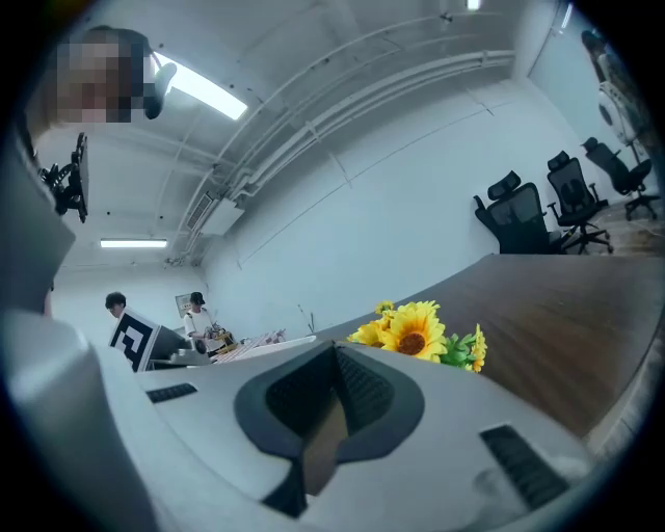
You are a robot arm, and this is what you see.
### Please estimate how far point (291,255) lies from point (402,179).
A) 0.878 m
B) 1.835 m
B) 1.835 m

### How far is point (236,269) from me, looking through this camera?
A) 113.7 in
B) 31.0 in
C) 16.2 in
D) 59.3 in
A) 113.7 in

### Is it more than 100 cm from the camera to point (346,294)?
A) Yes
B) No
A) Yes

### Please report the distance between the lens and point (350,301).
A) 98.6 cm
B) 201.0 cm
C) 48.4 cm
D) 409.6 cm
B) 201.0 cm

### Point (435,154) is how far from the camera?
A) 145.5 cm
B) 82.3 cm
A) 145.5 cm

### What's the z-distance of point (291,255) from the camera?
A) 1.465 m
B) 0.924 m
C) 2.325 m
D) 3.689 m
C) 2.325 m

